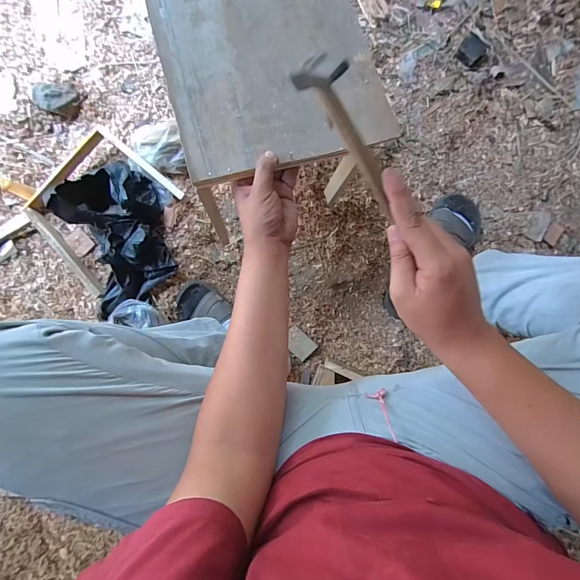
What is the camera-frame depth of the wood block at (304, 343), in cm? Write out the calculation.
Opposite edges: (289, 328), (314, 351)
Actual size across the view: about 7.5 cm
Size in pixels = sqrt((314 - 289)^2 + (351 - 328)^2) = 34 px
Focal length: about 340 px
Distance = focal length * actual size / size in pixels = 340 * 7.5 / 34 = 75.0 cm
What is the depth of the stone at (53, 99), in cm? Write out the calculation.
Opposite edges: (31, 98), (82, 98)
Actual size across the view: about 11.3 cm
Size in pixels = 82 - 31 = 51 px
Distance = focal length * actual size / size in pixels = 340 * 11.3 / 51 = 75.3 cm
